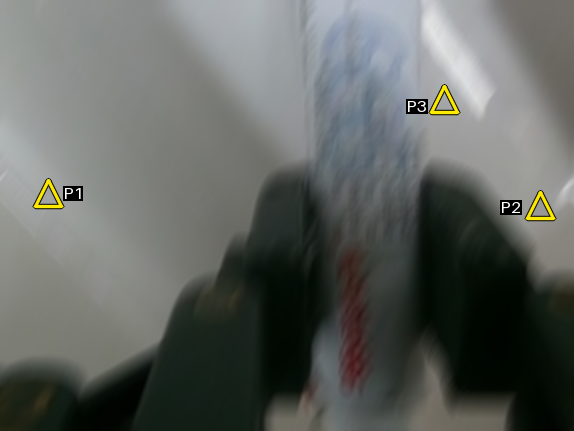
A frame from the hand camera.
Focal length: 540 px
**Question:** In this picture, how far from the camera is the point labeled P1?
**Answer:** The camera is 5.9 in from the point labeled P1.

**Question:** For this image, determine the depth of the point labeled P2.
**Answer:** Looks like 5.7 in.

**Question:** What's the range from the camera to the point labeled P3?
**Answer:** The depth is 5.3 in.

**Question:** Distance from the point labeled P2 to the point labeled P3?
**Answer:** Around 1.6 in, point to point.

